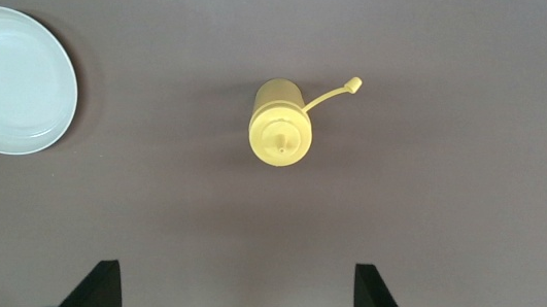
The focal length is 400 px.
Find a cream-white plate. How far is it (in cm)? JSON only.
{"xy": [4, 72], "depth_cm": 53.9}
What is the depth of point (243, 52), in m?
0.529
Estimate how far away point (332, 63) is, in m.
0.531
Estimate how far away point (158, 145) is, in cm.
56.9
